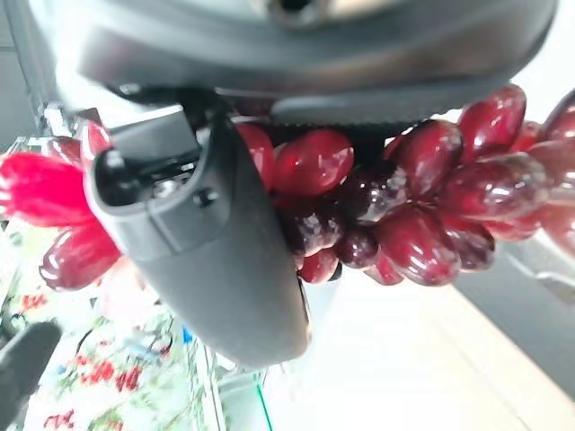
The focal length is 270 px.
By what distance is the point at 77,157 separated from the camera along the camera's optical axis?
8.6cm

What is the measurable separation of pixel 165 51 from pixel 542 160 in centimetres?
11.1

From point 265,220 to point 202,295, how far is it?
22 mm

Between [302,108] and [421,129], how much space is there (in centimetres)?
4.8

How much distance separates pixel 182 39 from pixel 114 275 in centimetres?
9.5

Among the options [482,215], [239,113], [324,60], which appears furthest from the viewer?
[482,215]

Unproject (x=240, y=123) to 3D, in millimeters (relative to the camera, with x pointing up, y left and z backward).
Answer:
(27, 13, -74)

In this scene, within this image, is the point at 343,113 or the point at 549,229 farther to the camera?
the point at 549,229

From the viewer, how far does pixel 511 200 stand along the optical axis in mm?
80

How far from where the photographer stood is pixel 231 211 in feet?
0.18

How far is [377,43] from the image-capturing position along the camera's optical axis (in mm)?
42

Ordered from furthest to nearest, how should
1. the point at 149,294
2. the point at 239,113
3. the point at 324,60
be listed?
the point at 149,294, the point at 239,113, the point at 324,60

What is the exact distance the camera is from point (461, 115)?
0.301 feet

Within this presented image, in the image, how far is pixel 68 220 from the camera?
8.5cm

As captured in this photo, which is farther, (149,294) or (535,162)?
(149,294)

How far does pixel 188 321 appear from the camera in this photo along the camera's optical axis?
0.222 ft

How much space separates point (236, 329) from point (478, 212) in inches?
3.23

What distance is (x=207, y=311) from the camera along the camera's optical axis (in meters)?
0.06

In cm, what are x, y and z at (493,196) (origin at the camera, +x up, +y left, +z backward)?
(0.8, -6.2, -8.0)

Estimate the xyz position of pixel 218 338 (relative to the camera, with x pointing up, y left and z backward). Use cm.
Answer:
(-3.1, 1.8, -7.1)

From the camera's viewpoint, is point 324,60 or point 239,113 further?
point 239,113

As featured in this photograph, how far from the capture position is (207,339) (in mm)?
73
